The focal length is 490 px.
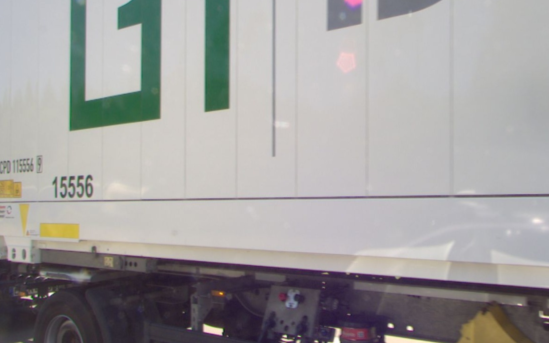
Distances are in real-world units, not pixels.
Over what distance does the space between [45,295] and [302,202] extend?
449cm

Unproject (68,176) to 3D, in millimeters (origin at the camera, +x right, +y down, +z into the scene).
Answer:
(-1461, 45, 3708)

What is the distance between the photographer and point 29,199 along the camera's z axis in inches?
158

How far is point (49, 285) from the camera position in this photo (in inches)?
224

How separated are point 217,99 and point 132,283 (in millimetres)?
1341

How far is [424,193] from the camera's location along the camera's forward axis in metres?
2.09

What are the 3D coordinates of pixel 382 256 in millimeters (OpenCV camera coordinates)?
(494, 373, 2177)

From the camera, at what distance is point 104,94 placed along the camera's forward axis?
11.5 feet

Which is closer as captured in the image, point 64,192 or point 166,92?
point 166,92

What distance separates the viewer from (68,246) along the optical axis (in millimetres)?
3676

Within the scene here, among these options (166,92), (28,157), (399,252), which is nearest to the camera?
(399,252)

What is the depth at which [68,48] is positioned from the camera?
3.80 meters

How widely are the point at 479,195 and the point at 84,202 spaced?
271 centimetres

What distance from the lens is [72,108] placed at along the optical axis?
3.72 metres

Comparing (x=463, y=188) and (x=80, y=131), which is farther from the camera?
(x=80, y=131)

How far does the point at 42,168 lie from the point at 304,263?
7.73 ft

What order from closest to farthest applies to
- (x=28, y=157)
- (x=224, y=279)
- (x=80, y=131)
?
1. (x=224, y=279)
2. (x=80, y=131)
3. (x=28, y=157)

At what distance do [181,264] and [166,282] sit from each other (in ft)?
1.03

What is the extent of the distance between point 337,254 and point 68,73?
251 cm

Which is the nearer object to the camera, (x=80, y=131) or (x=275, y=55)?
(x=275, y=55)

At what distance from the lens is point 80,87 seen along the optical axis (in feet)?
12.0

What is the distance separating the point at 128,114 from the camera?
3.35m

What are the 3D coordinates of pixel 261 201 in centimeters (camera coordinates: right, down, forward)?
(-6, 16, 261)
